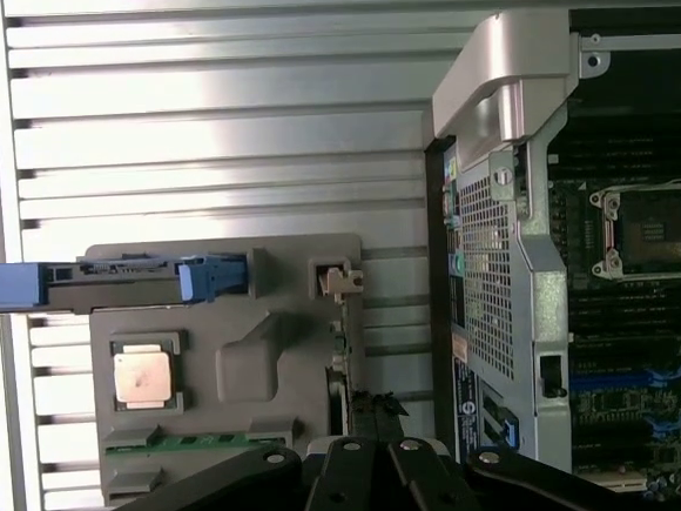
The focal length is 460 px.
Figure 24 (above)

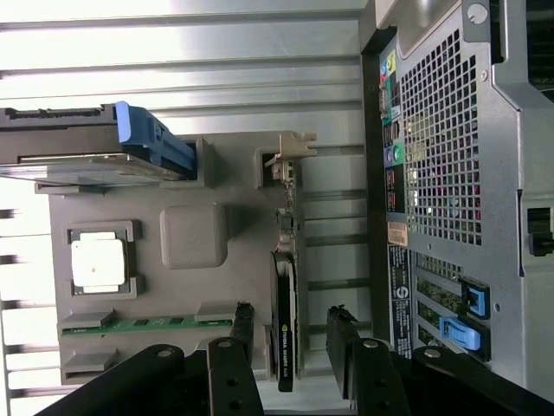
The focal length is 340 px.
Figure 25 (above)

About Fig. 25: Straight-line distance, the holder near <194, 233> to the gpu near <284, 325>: 0.103 metres.
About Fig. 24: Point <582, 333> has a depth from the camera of 0.358 metres.
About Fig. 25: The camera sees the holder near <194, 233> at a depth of 0.155 metres.
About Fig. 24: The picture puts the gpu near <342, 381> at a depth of 0.302 metres.
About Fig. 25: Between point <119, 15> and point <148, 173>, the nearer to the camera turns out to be point <148, 173>.
